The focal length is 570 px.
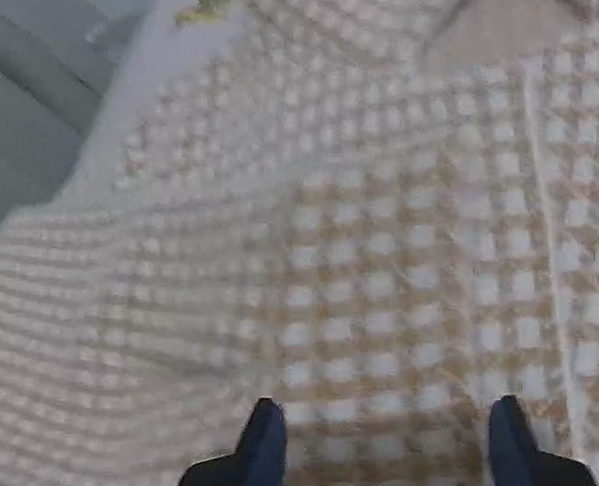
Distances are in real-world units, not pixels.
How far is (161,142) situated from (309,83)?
95mm

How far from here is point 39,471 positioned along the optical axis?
0.21 metres

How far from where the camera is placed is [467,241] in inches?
6.31

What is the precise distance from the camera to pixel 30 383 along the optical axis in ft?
0.80

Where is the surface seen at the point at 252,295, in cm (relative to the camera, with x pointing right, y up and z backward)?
(-1.7, -1.8, -20.2)

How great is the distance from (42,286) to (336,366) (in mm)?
186

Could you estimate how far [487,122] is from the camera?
0.18m

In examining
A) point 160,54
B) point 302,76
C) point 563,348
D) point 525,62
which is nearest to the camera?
point 563,348

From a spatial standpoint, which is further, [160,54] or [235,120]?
[160,54]

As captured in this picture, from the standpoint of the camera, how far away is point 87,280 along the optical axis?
273 mm

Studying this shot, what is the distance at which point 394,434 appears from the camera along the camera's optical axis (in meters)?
0.15

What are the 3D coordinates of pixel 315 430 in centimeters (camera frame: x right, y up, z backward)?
(0.4, -5.5, -16.1)

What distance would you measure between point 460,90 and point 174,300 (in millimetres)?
137

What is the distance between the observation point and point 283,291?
19.4 cm

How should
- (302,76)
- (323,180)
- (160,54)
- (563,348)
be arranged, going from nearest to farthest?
1. (563,348)
2. (323,180)
3. (302,76)
4. (160,54)

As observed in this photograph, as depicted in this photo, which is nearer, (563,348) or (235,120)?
(563,348)

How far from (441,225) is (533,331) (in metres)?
0.04

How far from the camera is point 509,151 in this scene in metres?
0.17

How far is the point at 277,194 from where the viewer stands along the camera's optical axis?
0.710ft

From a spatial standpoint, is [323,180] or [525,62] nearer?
[525,62]

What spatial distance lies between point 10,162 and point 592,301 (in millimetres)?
1382

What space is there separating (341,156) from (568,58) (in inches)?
3.44

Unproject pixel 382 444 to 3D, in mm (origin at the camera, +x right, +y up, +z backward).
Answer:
(22, -55, -147)
